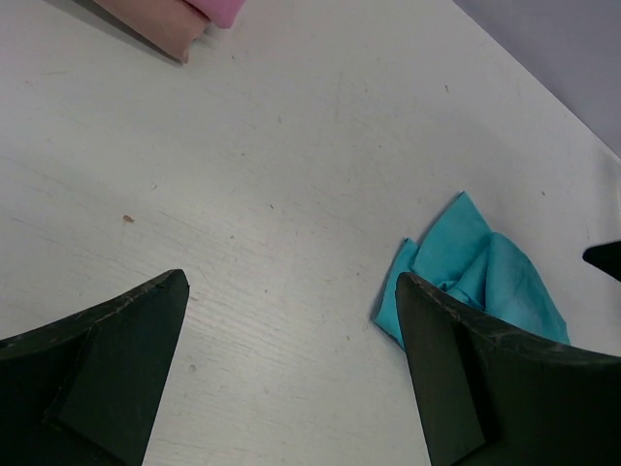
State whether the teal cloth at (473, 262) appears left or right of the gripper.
right

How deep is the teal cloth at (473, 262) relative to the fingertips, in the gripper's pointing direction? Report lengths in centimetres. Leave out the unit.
14.3

